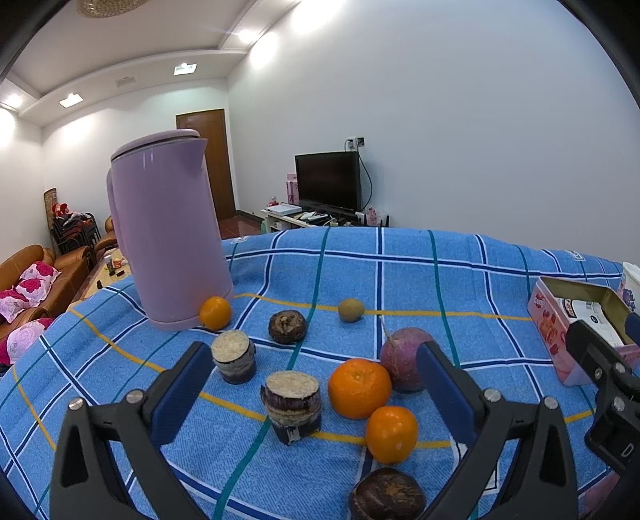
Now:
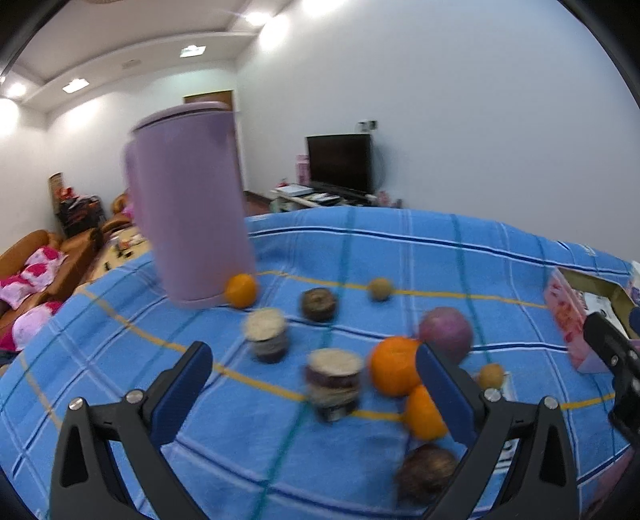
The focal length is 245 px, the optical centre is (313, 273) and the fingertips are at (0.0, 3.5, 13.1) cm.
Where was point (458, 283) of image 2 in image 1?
[433, 300]
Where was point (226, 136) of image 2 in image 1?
[201, 162]
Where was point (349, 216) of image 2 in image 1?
[324, 237]
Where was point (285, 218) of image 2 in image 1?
[262, 240]
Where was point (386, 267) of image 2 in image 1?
[359, 288]
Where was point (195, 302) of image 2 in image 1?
[172, 323]
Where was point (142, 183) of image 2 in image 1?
[120, 209]
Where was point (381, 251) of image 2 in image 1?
[354, 271]
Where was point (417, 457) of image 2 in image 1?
[372, 481]
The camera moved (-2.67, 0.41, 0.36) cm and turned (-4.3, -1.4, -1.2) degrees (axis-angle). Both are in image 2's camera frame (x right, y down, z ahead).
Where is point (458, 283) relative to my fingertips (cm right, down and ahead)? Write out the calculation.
Same point in image 1: (433, 300)
Lens distortion: too large to triangulate
Depth by eye ≈ 25.9 cm
Right of the camera ≈ 17.6 cm
Down from the camera ≈ 1.2 cm
From the fingertips = (right, down, depth) − fingertips = (17.6, 1.2, 25.9) − (0.0, 3.5, 13.1) = (17.6, -2.3, 12.8) cm
Between the fingers? no
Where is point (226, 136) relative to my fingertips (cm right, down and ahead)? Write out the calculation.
Same point in image 1: (201, 162)
Lens distortion: too large to triangulate
Depth by eye ≈ 22.3 cm
Right of the camera ≈ -9.4 cm
Down from the camera ≈ -14.9 cm
From the fingertips = (right, down, depth) − fingertips = (-9.4, -14.9, 22.3) − (0.0, 3.5, 13.1) = (-9.4, -18.4, 9.2) cm
Between the fingers? no
